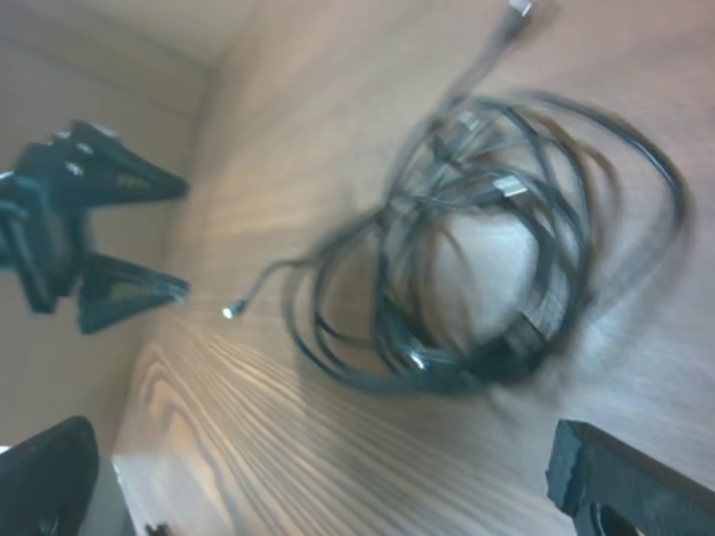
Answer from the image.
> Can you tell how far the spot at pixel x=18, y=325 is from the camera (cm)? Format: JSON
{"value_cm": 80.6}
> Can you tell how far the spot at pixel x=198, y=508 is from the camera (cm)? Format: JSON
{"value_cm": 47.3}
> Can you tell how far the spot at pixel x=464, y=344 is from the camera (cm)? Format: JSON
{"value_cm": 24.1}
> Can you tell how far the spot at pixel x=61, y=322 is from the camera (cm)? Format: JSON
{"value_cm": 83.7}
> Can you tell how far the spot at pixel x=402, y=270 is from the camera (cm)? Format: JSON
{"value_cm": 29.5}
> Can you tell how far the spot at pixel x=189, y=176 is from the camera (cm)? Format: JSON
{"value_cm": 87.3}
